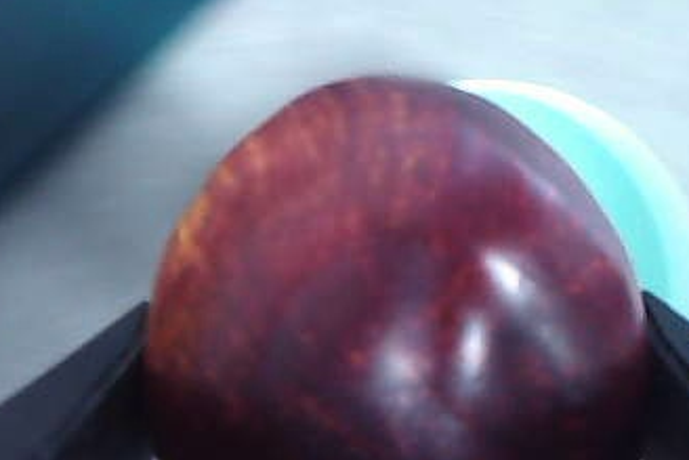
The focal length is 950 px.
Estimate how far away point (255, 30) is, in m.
0.340
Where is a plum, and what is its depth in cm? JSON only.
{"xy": [400, 326], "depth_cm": 9.6}
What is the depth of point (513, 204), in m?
0.104
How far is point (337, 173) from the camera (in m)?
0.105
